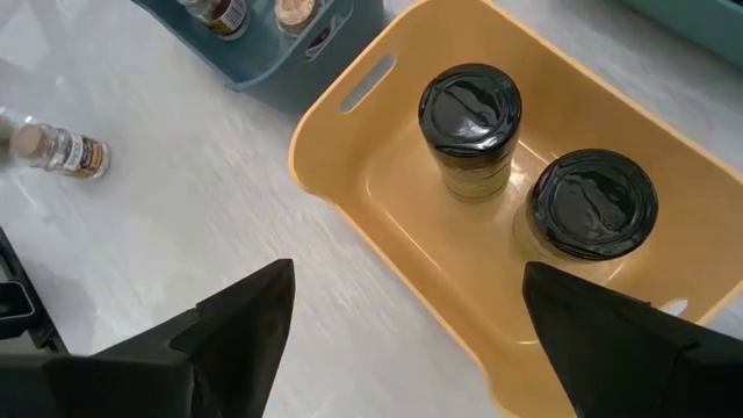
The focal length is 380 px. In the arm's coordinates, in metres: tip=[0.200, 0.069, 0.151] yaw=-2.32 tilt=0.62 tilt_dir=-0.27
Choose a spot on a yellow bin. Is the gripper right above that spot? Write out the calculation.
Yellow bin: at (362, 163)
Going straight down, the gripper lands at: (461, 278)
Offset right in the picture ≈ -0.066 m
Offset up in the picture ≈ 0.081 m
Picture right, in the arm's axes = (cos(yaw), sin(yaw)) = (cos(-2.32), sin(-2.32)) = (-0.681, -0.732)
Picture up, in the arm's axes = (-sin(yaw), cos(yaw)) = (0.732, -0.681)
Move = offset right * picture right + offset up * picture up = -0.066 * (-0.681, -0.732) + 0.081 * (0.732, -0.681) = (0.104, -0.007) m
Target = tip + move = (0.200, 0.069) + (0.104, -0.007) = (0.304, 0.062) m
Distance to move = sqrt(0.104^2 + (-0.007)^2) = 0.104 m
Lined up (within 0.02 m)? 0.104 >= 0.02, so no
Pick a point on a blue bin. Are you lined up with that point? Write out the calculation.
Blue bin: at (274, 67)
Going straight down, the gripper lands at: (461, 278)
Offset right in the picture ≈ -0.101 m
Offset up in the picture ≈ 0.126 m
Picture right, in the arm's axes = (cos(yaw), sin(yaw)) = (cos(-2.32), sin(-2.32)) = (-0.681, -0.732)
Picture up, in the arm's axes = (-sin(yaw), cos(yaw)) = (0.732, -0.681)
Move = offset right * picture right + offset up * picture up = -0.101 * (-0.681, -0.732) + 0.126 * (0.732, -0.681) = (0.161, -0.012) m
Target = tip + move = (0.200, 0.069) + (0.161, -0.012) = (0.361, 0.057) m
Distance to move = sqrt(0.161^2 + (-0.012)^2) = 0.161 m
Lined up (within 0.02 m)? 0.161 >= 0.02, so no
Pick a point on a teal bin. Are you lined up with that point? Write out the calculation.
Teal bin: at (705, 19)
Going straight down, the gripper lands at: (461, 278)
Offset right in the picture ≈ 0.140 m
Offset up in the picture ≈ 0.142 m
Picture right, in the arm's axes = (cos(yaw), sin(yaw)) = (cos(-2.32), sin(-2.32)) = (-0.681, -0.732)
Picture up, in the arm's axes = (-sin(yaw), cos(yaw)) = (0.732, -0.681)
Move = offset right * picture right + offset up * picture up = 0.140 * (-0.681, -0.732) + 0.142 * (0.732, -0.681) = (0.009, -0.199) m
Target = tip + move = (0.200, 0.069) + (0.009, -0.199) = (0.209, -0.130) m
Distance to move = sqrt(0.009^2 + (-0.199)^2) = 0.199 m
Lined up (within 0.02 m)? 0.199 >= 0.02, so no
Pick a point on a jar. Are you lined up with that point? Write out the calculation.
Jar: at (470, 100)
Going straight down, the gripper lands at: (461, 278)
Offset right in the picture ≈ 0.016 m
Offset up in the picture ≈ 0.074 m
Picture right, in the arm's axes = (cos(yaw), sin(yaw)) = (cos(-2.32), sin(-2.32)) = (-0.681, -0.732)
Picture up, in the arm's axes = (-sin(yaw), cos(yaw)) = (0.732, -0.681)
Move = offset right * picture right + offset up * picture up = 0.016 * (-0.681, -0.732) + 0.074 * (0.732, -0.681) = (0.043, -0.062) m
Target = tip + move = (0.200, 0.069) + (0.043, -0.062) = (0.243, 0.007) m
Distance to move = sqrt(0.043^2 + (-0.062)^2) = 0.075 m
Lined up (within 0.02 m)? 0.075 >= 0.02, so no
